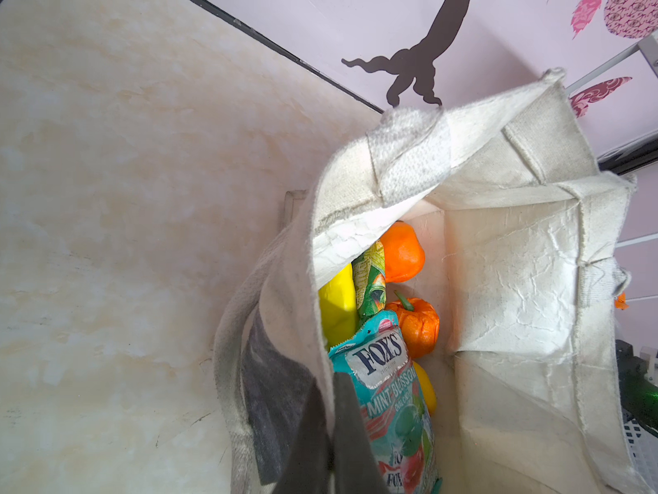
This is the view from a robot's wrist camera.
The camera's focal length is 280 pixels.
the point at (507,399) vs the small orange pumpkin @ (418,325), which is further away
The small orange pumpkin @ (418,325).
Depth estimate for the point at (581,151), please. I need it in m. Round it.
Around 0.17 m.
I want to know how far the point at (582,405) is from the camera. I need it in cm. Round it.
Around 24 cm.
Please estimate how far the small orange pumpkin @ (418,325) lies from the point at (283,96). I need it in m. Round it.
Around 0.38 m.
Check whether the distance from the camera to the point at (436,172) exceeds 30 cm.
No.
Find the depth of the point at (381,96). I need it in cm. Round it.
Around 59 cm.
